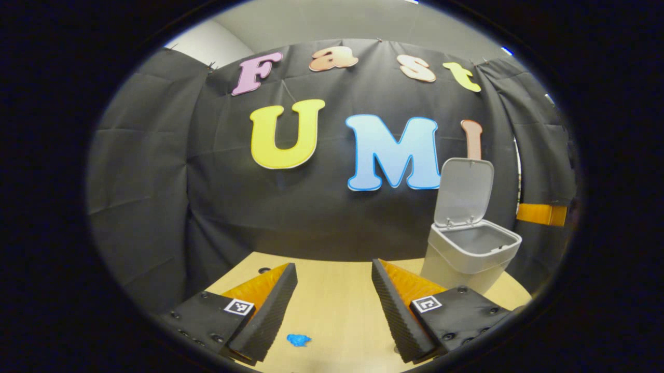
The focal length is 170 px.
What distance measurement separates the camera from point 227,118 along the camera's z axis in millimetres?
661

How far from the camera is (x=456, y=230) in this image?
394 millimetres

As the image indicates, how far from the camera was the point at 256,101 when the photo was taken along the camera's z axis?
649mm

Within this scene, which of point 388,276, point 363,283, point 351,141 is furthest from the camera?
point 351,141

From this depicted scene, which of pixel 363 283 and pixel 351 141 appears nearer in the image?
pixel 363 283

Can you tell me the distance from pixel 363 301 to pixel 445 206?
1.418ft

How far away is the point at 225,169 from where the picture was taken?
68.3 centimetres

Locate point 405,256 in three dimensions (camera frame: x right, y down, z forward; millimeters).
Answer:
(348, 353, 693)

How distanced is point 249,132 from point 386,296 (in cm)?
82.3

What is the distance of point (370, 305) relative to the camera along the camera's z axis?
417 millimetres

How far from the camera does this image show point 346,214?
67.7 cm

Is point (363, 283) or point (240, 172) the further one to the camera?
point (240, 172)

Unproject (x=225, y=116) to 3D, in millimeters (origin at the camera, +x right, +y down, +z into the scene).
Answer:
(-577, -454, 660)

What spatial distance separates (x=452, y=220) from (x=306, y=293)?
21.85 inches

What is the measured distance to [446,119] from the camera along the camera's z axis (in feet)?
1.997

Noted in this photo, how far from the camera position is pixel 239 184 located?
27.00 inches

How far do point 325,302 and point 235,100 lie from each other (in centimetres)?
112.2

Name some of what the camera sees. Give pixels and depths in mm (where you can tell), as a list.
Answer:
- bin (469, 256)
- lid (463, 191): 376 mm
- small blue scrap (298, 340)
- table (332, 305): 421 mm
